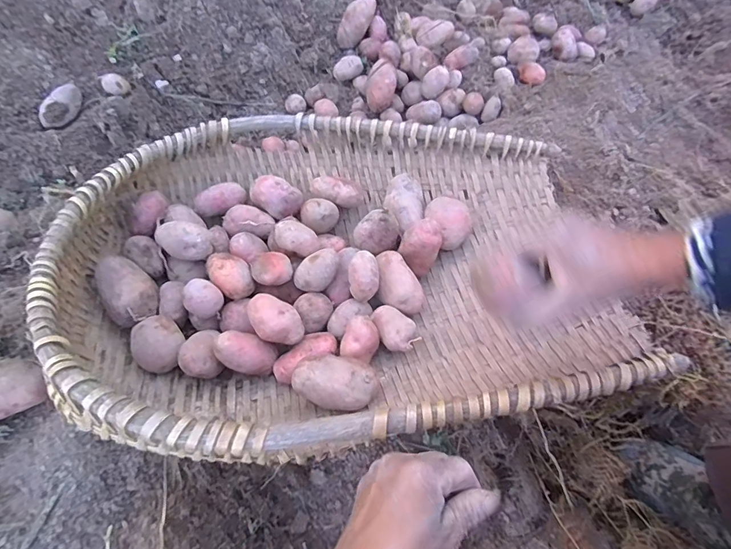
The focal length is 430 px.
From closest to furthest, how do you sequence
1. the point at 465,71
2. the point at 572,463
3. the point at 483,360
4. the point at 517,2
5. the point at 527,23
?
the point at 483,360
the point at 572,463
the point at 465,71
the point at 527,23
the point at 517,2

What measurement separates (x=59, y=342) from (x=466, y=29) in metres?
0.918

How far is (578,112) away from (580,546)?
0.643 metres

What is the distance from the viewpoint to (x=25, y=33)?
75.0 centimetres

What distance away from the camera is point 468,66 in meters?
0.821

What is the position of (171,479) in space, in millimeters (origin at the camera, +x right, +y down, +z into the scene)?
(-223, 234, 491)

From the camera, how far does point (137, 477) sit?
0.492 metres

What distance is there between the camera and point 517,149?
591 mm

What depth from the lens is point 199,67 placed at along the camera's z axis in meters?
0.808

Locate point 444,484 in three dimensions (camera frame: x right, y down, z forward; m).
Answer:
(0.044, 0.118, 0.240)

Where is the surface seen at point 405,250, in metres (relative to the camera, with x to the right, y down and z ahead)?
(0.049, -0.029, 0.527)

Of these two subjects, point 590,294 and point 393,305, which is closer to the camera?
point 590,294

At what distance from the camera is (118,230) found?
1.872ft

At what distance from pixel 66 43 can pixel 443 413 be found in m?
0.902

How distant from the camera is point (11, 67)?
0.729 metres

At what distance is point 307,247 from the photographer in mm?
526

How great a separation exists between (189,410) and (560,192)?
0.553 metres

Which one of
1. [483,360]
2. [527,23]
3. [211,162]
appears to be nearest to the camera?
[483,360]

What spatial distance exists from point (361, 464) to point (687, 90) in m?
0.841

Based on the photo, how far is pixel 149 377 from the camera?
48.5 centimetres

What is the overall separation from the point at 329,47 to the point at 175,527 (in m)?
0.845

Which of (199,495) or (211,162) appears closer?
(199,495)
